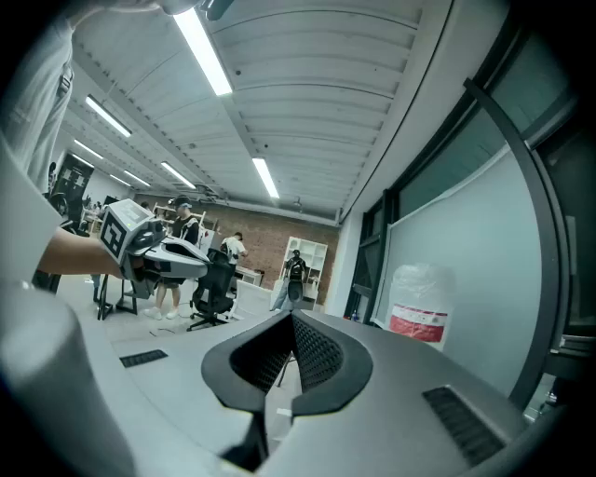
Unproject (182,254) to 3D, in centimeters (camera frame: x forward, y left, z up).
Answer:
(22.3, 21.5, -3.1)

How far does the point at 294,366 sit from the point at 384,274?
5.251 ft

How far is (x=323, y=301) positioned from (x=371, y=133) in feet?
11.949

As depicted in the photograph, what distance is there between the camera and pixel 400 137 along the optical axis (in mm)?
1081

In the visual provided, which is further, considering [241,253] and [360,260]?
[241,253]

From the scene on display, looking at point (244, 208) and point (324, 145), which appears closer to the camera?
point (324, 145)

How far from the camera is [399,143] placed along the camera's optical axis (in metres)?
1.163

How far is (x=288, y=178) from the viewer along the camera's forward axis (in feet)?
9.262

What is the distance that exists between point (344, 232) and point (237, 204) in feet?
10.292

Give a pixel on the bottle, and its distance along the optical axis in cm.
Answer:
[420, 305], 34.4 cm

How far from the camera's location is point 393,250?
5.165 ft

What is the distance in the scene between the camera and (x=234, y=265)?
10.326 feet

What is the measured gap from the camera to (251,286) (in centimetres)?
149.6

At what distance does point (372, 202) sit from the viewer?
2.428 metres

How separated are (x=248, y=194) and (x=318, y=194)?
2.091 meters

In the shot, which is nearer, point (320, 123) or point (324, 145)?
point (320, 123)

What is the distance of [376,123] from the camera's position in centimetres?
118.9

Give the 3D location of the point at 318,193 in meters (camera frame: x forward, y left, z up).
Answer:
(3.115, -0.502, 1.029)
